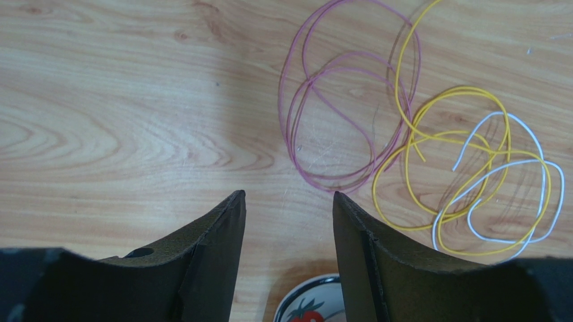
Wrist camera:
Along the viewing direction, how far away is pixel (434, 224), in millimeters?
Approximately 248 millimeters.
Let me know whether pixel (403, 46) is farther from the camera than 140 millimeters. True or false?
true
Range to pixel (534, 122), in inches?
Looks like 9.2 inches.
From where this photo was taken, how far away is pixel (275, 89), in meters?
0.190 meters, roughly.
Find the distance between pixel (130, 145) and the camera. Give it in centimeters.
Close to 18.7 centimeters.
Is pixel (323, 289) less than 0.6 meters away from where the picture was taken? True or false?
true
